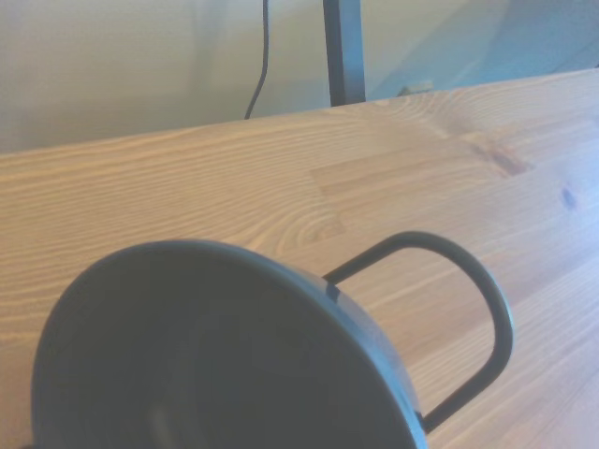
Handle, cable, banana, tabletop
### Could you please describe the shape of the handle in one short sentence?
The handle is a rounded loop, curved like a U.

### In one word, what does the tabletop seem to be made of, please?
Wood

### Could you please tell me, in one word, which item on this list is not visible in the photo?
Banana

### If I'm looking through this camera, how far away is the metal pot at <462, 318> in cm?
33.6 centimeters

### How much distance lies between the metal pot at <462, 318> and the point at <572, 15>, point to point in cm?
108.9 centimeters

